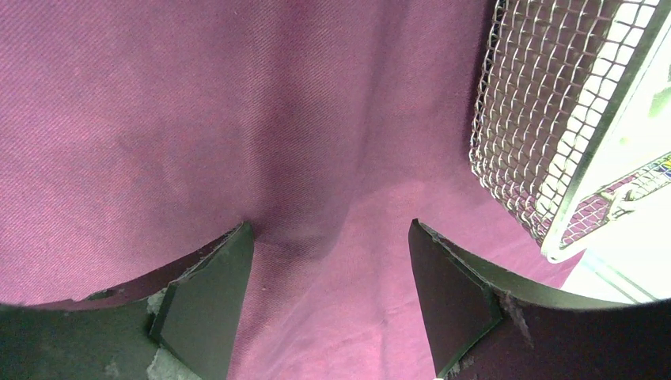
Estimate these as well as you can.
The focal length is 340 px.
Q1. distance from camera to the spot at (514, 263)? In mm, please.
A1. 332 millimetres.

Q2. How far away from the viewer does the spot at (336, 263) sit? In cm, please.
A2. 19.5 centimetres.

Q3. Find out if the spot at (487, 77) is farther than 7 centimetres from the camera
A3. Yes.

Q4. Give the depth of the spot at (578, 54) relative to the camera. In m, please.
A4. 0.109 metres.

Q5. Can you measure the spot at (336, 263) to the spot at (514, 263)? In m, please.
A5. 0.224 metres.

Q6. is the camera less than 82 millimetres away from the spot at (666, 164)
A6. No.

